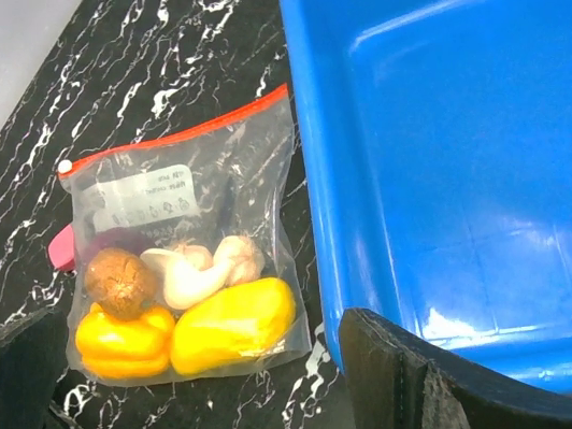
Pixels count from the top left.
### Please say if the bag at [190, 312] is on the left or right of the tool.
left

### hmm, the small beige garlic bulb at [238, 249]... left of my hand or right?
right

### How far must the arm move sideways so the gripper is aligned with the small pink block at [60, 247] (millimeters)? Roughly is fine.
175 to the left

### How far away does the small beige garlic bulb at [238, 249] sit from the point where this was shot (millimeters)? Roughly is fine.
424

